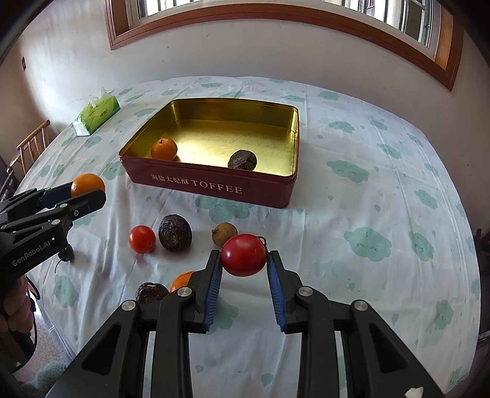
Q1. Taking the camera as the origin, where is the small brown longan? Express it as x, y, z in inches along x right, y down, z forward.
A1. (-0.8, 1.0, 7.1)

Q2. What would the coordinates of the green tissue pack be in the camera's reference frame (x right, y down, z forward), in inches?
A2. (-15.8, -10.0, 13.8)

